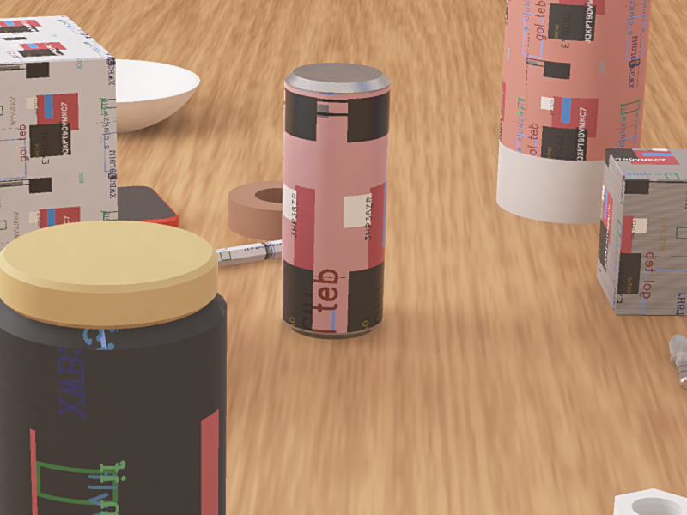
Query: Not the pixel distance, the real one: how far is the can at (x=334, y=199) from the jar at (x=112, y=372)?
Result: 35.4 cm.
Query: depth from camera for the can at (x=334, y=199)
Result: 96.4 cm.
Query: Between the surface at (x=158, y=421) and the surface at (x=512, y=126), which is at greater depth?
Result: The surface at (x=512, y=126).
